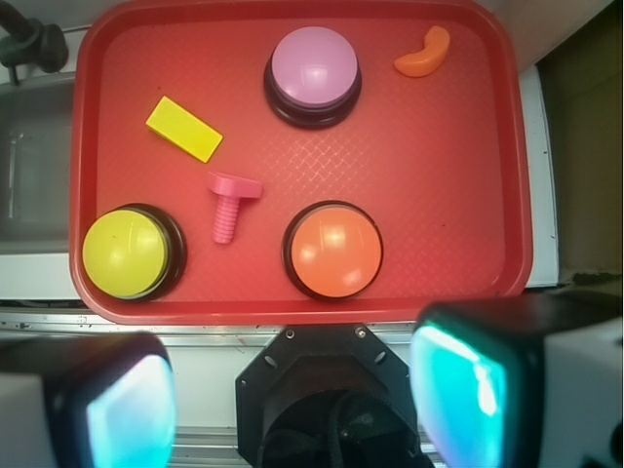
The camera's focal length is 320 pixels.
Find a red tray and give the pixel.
(487, 146)

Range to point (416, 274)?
That's 11.5 inches.

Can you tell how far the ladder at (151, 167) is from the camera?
I'd need a view that shows the ladder, and this one doesn't.

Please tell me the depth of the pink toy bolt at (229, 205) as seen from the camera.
Estimated at 10.5 inches.

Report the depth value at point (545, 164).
The camera is 12.4 inches from point (545, 164).

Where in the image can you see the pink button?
(314, 65)

